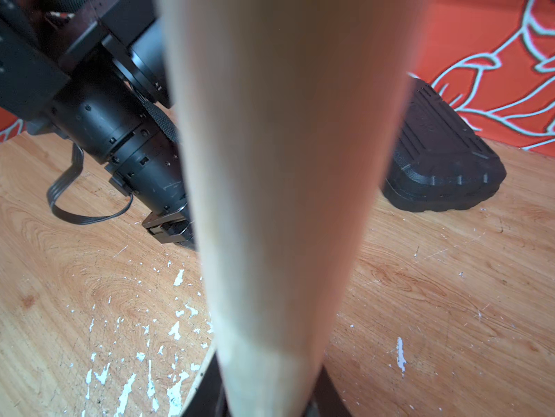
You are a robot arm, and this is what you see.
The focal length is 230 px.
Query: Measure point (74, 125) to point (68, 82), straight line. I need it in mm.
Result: 27 millimetres
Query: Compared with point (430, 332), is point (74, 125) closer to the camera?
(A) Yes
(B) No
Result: (A) Yes
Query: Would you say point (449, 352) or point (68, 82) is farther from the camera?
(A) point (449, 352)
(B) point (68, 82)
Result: (A) point (449, 352)
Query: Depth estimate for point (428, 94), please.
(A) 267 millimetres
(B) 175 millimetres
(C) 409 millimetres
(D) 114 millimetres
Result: (C) 409 millimetres
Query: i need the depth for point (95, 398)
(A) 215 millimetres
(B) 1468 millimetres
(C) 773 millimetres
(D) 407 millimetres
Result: (A) 215 millimetres
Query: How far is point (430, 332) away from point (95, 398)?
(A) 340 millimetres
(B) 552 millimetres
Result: (A) 340 millimetres
